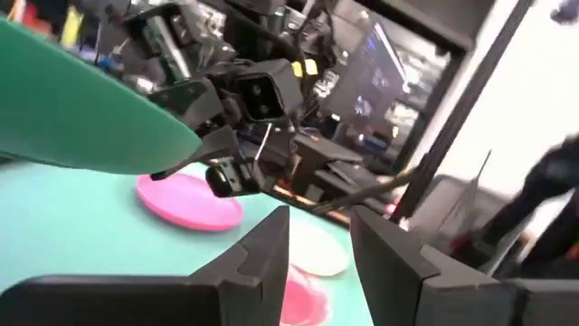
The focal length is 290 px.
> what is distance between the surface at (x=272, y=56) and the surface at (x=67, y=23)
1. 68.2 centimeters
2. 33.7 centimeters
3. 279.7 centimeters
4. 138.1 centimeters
3. 279.7 centimeters
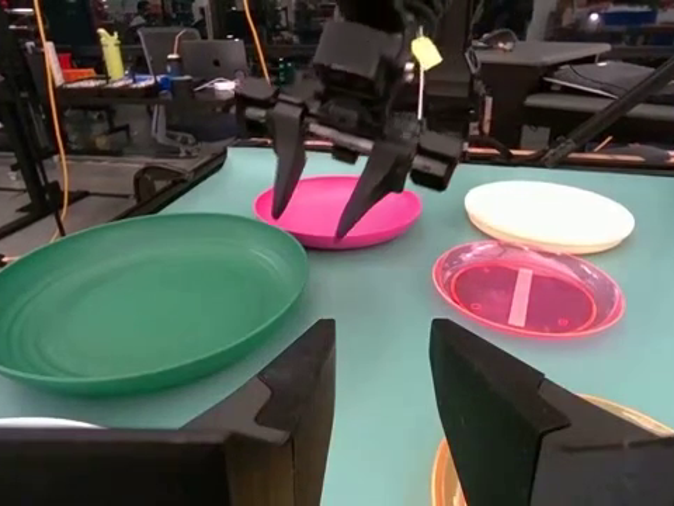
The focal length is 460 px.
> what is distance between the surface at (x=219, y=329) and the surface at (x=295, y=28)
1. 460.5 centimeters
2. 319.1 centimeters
2. 319.1 centimeters
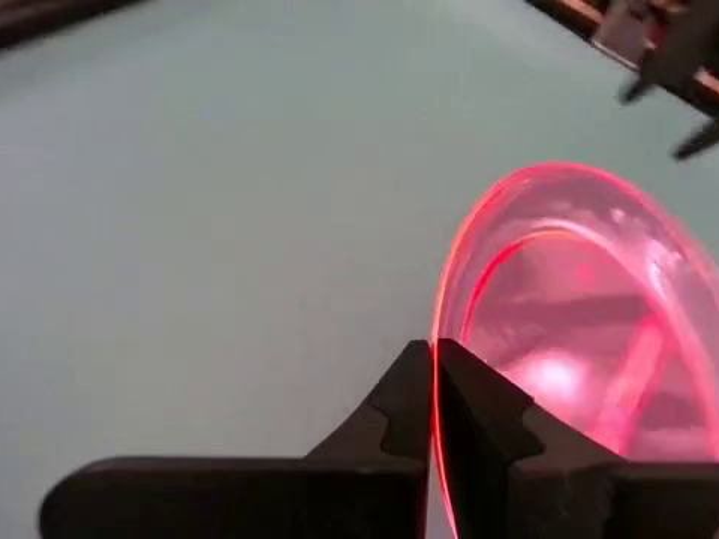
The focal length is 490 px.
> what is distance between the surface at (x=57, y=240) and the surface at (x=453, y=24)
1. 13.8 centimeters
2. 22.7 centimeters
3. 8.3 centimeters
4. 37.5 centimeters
4. 37.5 centimeters
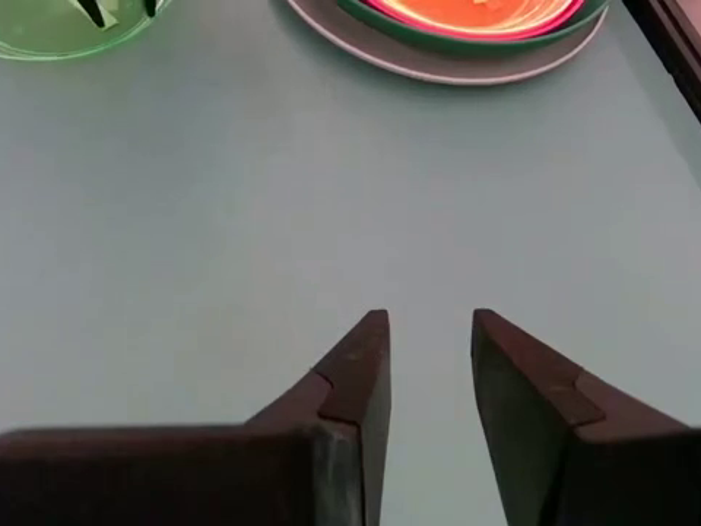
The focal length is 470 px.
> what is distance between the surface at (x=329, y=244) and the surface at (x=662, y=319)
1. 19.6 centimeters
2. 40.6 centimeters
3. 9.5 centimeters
1. 19.6 centimeters
